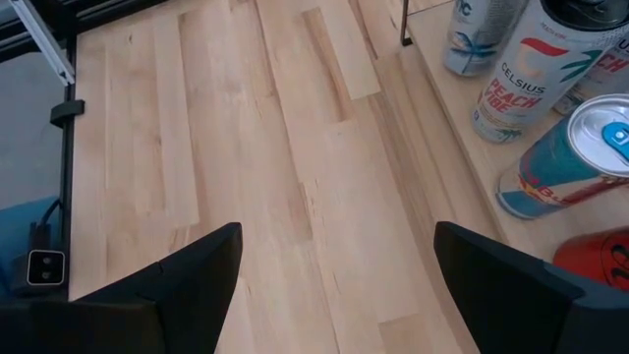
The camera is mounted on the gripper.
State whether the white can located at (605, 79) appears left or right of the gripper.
right
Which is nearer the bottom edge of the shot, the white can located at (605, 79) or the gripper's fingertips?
the gripper's fingertips
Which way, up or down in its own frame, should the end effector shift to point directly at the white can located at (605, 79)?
up
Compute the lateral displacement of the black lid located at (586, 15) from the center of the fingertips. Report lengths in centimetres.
14.9 centimetres right
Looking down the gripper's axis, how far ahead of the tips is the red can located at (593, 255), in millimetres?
98 millimetres
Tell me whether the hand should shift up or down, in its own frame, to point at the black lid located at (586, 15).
up
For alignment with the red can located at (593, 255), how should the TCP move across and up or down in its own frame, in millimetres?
190 millimetres right and 75 millimetres down
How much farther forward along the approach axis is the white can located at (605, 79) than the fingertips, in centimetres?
17.8 centimetres
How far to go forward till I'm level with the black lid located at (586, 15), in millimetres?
112 millimetres
